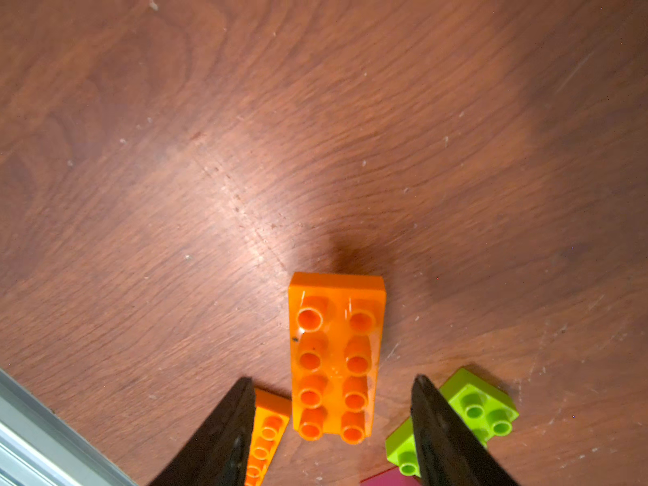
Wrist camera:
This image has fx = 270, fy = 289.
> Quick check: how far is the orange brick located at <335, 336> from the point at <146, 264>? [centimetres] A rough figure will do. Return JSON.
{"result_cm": 10}
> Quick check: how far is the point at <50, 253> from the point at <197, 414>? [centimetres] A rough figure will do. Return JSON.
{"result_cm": 11}
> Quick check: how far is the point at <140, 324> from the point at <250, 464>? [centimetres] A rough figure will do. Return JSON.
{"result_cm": 9}
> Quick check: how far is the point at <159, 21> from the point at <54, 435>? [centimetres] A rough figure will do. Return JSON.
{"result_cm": 26}
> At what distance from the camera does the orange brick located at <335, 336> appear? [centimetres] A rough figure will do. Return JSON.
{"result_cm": 9}
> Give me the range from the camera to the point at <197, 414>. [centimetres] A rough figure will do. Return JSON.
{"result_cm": 16}
